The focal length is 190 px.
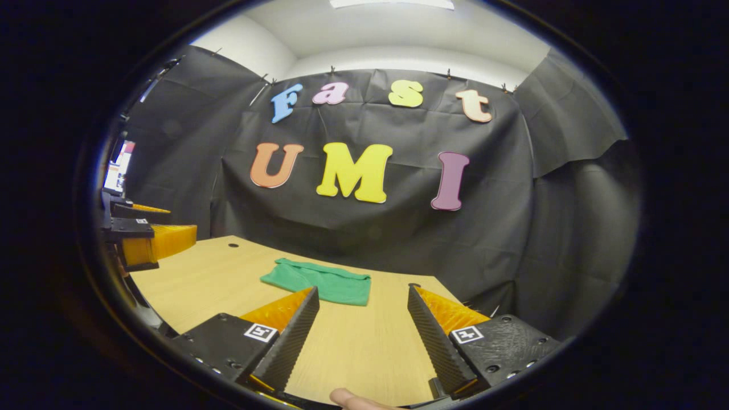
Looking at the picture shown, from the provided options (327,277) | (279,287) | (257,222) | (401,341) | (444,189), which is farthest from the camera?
(257,222)

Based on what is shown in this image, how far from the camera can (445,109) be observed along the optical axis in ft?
2.671

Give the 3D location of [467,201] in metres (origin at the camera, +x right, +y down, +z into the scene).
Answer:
(0.469, -0.045, 0.757)

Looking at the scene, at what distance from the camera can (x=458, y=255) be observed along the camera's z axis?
755 mm

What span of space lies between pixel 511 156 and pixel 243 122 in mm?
1761

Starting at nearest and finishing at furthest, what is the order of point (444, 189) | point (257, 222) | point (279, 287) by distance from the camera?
point (279, 287)
point (444, 189)
point (257, 222)

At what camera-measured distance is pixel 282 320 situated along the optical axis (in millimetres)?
84

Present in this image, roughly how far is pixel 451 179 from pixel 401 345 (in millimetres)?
758

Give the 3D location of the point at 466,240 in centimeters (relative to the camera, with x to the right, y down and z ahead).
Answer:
(46.3, 15.7, 74.9)

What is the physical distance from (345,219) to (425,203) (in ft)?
1.223

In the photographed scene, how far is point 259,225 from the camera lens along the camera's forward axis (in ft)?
2.995

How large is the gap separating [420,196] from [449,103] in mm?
688

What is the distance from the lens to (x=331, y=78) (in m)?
0.956

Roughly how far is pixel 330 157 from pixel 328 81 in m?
0.740

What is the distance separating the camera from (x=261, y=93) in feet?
3.351

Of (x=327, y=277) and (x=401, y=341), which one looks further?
(x=327, y=277)

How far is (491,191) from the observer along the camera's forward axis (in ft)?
2.385

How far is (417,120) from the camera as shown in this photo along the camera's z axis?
839mm

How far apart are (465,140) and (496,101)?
20.92 inches

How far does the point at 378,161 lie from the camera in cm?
84.0

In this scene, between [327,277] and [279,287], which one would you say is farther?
[327,277]

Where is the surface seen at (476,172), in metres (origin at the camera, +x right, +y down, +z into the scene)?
(0.528, -0.205, 0.746)

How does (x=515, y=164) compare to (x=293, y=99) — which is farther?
(x=293, y=99)
